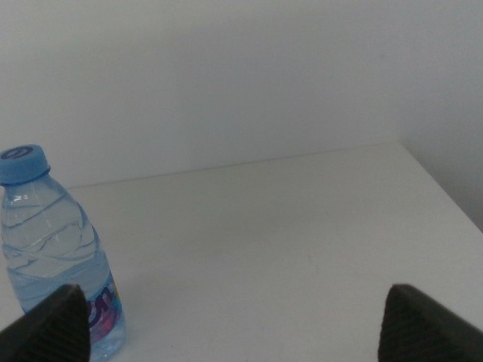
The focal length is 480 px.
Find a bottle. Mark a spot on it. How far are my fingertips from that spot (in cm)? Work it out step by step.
Where the fingertips would meet: pixel (232, 325), depth ≈ 11.9 cm
Bottle: pixel (53, 252), depth ≈ 31.4 cm
Ahead = object depth − fingertip depth = 31.4 − 11.9 = 19.5 cm
Right of the fingertips ≈ -10.4 cm
Down from the fingertips ≈ 0.5 cm
Straight-line distance = √(ahead² + right² + down²) = √(19.5² + (-10.4)² + 0.5²) = 22.1 cm
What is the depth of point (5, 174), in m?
0.297
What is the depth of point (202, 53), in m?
0.570
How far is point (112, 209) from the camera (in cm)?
58.5
